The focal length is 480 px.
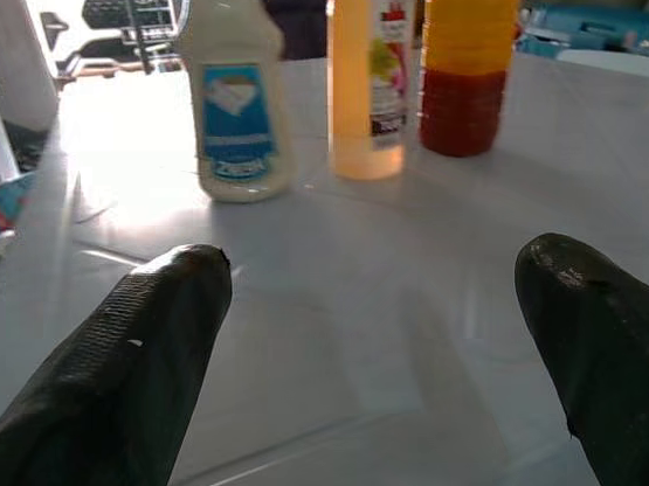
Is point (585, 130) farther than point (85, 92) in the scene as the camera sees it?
No

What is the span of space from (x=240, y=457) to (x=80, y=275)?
0.135 metres

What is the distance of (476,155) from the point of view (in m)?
0.360

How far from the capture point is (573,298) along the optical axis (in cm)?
7.7

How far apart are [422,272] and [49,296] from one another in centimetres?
16.8

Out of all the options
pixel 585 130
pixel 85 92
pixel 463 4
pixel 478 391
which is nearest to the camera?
pixel 478 391

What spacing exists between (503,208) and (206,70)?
0.185m

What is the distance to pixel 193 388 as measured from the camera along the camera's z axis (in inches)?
3.32

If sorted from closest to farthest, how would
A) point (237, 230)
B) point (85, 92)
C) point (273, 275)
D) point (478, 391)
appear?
1. point (478, 391)
2. point (273, 275)
3. point (237, 230)
4. point (85, 92)

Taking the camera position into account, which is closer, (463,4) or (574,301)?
(574,301)

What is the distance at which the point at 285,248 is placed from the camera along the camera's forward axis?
0.800ft

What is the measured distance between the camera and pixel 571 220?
0.863 ft

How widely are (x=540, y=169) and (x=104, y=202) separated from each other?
294mm

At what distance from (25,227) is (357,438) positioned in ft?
0.773

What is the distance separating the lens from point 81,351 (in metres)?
0.063

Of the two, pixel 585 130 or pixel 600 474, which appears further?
pixel 585 130

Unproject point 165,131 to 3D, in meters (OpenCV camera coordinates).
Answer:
(-0.144, -0.101, 0.435)

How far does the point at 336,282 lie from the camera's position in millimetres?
216

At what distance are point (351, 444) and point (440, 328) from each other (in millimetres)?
62

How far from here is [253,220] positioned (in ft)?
0.892

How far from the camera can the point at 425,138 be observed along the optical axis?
377 millimetres

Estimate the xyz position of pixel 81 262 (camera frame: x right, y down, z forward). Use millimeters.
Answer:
(-121, 10, 239)

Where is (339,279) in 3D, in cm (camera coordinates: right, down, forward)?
(0.7, 1.7, 21.8)
